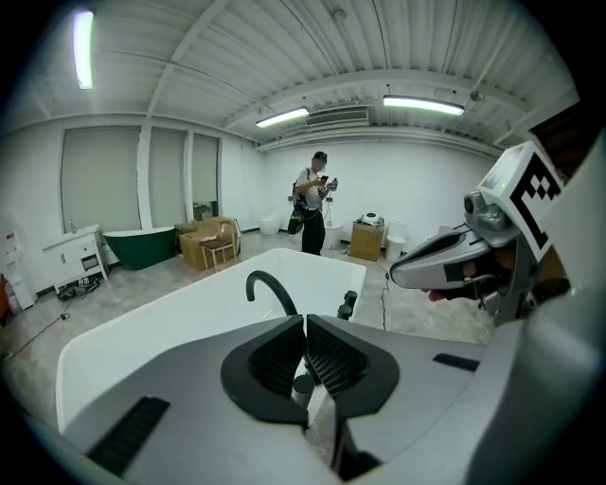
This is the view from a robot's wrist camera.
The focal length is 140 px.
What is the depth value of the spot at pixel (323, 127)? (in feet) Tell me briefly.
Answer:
It's about 8.5ft away.
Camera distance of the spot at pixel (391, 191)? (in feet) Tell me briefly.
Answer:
I'd estimate 9.2ft.
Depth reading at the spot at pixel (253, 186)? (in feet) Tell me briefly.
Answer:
Roughly 13.4ft.
